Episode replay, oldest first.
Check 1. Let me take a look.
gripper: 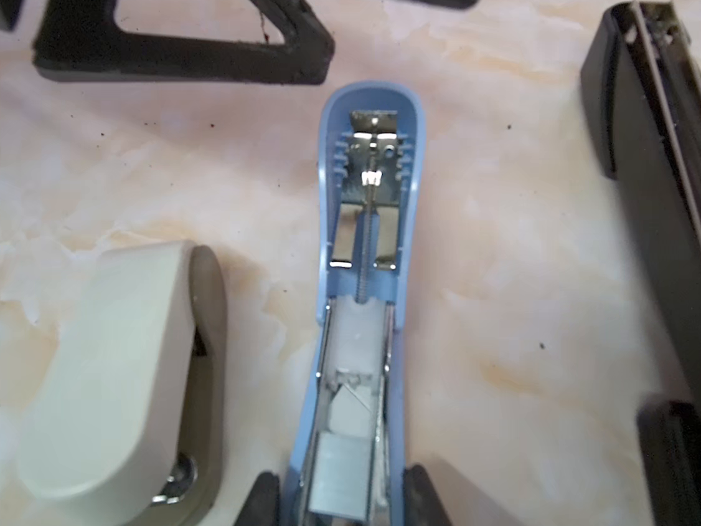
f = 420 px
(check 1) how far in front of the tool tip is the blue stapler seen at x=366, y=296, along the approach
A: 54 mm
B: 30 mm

B

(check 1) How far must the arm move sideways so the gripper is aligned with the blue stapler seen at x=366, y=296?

9 mm to the right.

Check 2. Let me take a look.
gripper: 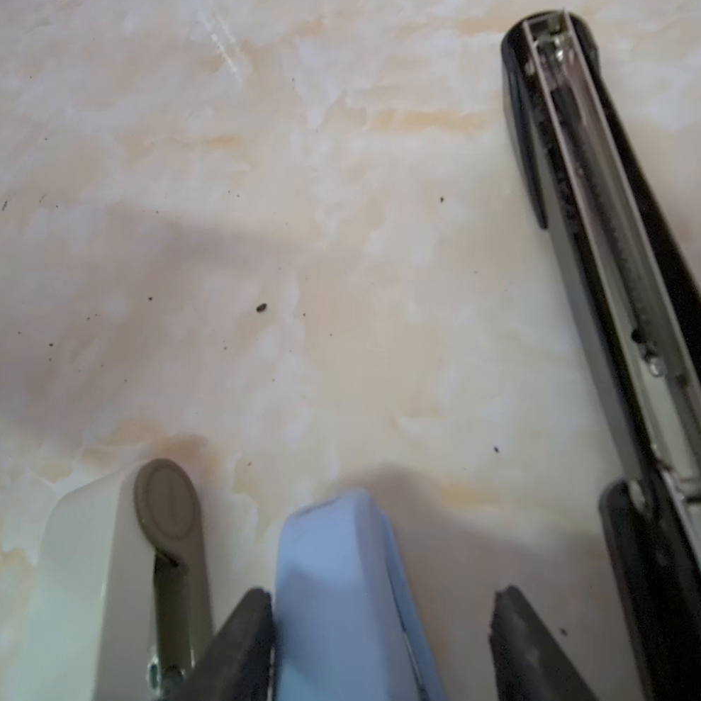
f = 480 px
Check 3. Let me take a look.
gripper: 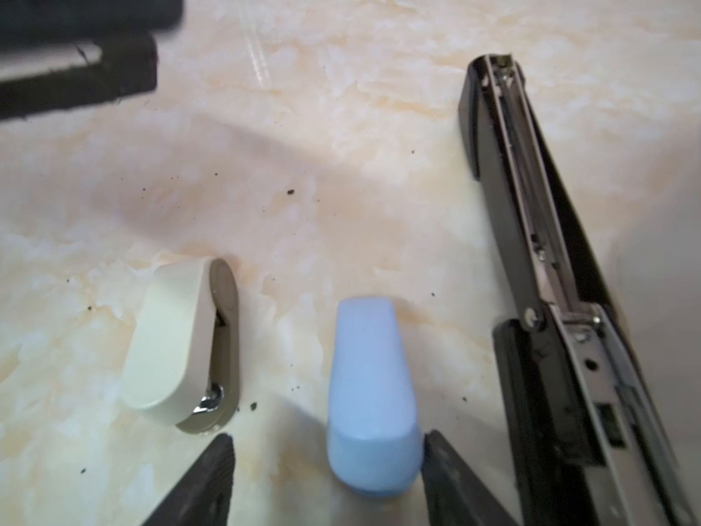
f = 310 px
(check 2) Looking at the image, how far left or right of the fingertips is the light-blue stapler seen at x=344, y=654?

5 mm to the left.

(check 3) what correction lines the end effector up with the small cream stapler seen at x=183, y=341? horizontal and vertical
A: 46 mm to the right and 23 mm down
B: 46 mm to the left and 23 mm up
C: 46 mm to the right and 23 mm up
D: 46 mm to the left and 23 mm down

B

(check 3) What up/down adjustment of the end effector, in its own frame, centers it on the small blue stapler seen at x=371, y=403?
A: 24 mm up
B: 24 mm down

A

